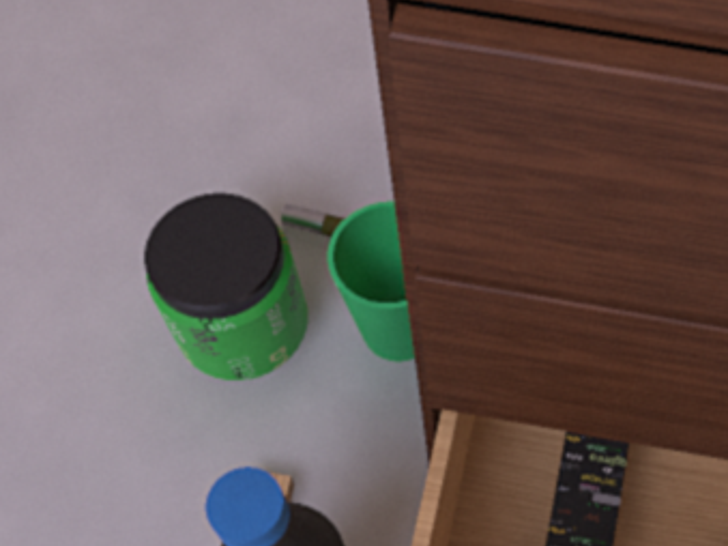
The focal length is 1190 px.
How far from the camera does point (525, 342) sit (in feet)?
1.586

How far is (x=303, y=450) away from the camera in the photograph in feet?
2.380

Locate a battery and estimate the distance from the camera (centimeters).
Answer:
[310,220], 78.7 centimeters

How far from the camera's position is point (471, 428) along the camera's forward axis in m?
0.707

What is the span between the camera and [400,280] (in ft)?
2.468

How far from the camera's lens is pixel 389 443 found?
72.2cm

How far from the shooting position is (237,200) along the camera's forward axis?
2.293ft
